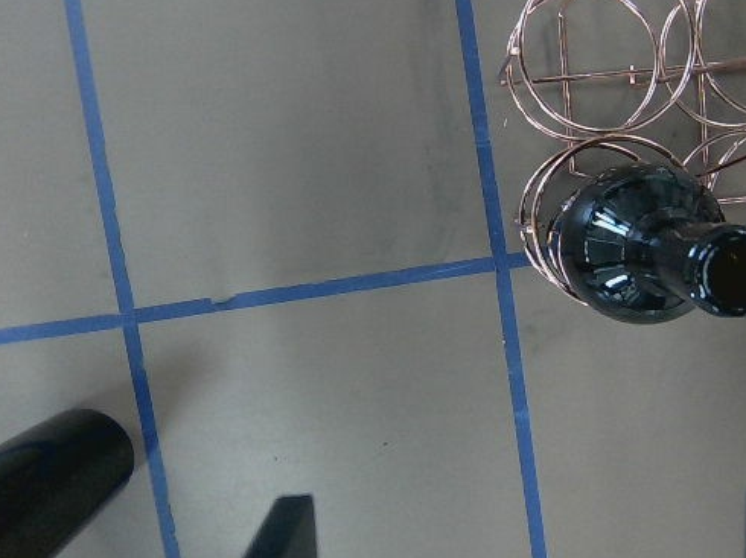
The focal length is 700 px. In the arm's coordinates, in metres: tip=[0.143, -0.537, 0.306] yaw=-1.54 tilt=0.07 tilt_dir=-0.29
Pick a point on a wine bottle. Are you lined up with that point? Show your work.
Wine bottle: at (644, 247)
Where the gripper would land: (484, 321)
Offset right in the image ≈ 0.057 m
Offset up in the image ≈ 0.054 m
Image right, in the arm's axes = (cos(yaw), sin(yaw)) = (cos(-1.54), sin(-1.54)) = (0.031, -1.000)
Image up, in the arm's axes = (-sin(yaw), cos(yaw)) = (1.000, 0.031)
Move = offset right × image right + offset up × image up = 0.057 × (0.031, -1.000) + 0.054 × (1.000, 0.031) = (0.056, -0.055) m
Goal = tip + move = (0.143, -0.537) + (0.056, -0.055) = (0.199, -0.592) m
Distance to move = √(0.056² + (-0.055)²) = 0.078 m
Lined up (within 0.02 m)? 0.078 ≥ 0.02, so no
